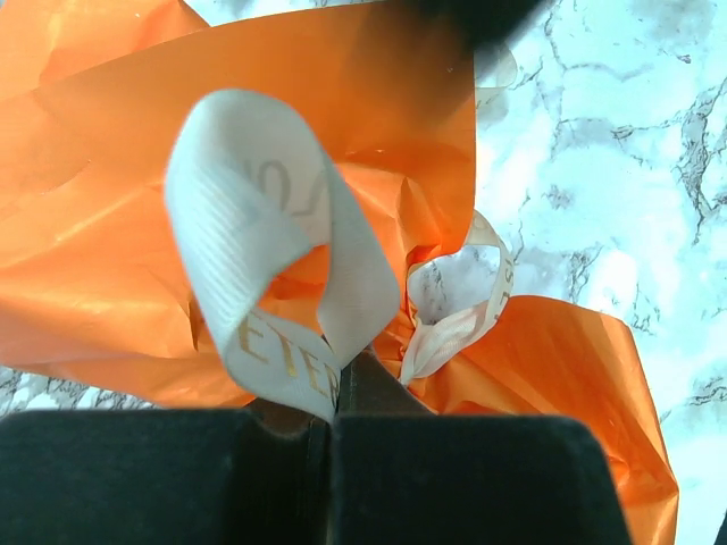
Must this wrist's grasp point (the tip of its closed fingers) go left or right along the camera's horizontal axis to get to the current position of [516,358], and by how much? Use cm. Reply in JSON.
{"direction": "right", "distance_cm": 7.6}

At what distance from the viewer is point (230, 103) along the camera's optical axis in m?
0.062

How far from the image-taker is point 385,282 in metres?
0.097

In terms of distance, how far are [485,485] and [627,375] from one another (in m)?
0.164

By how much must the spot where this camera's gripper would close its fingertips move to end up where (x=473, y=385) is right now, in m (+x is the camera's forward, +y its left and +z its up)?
(0.027, -0.049, -0.024)

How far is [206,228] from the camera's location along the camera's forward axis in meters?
0.064

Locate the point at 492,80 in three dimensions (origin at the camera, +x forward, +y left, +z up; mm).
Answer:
(298, -85, 134)

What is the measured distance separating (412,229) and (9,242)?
0.509ft

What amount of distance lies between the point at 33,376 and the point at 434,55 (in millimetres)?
302

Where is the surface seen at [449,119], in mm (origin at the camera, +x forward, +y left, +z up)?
(169, -31, 60)

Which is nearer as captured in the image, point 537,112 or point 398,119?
point 398,119

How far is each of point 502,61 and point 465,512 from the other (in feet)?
1.077

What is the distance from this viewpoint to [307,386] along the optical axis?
0.085 meters

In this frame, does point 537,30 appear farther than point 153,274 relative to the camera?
Yes

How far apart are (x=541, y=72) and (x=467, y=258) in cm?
14.1

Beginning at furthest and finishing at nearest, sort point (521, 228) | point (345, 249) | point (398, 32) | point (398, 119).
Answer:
point (521, 228) > point (398, 119) > point (398, 32) > point (345, 249)

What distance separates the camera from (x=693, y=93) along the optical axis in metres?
0.280

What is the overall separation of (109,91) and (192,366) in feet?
0.382

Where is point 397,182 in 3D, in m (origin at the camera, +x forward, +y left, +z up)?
(0.206, -0.014, 0.044)

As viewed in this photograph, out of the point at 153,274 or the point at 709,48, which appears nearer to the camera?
the point at 153,274

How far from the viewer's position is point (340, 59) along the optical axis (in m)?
0.160

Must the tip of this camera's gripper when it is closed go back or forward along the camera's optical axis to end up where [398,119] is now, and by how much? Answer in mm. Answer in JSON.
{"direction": "forward", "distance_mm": 28}

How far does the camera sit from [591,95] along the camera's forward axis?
28.7 centimetres

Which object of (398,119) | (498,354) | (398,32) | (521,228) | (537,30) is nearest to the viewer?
(398,32)

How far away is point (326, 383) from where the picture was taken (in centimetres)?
9.2

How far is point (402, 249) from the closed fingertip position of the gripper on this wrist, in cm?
6.8

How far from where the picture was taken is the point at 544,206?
272 mm
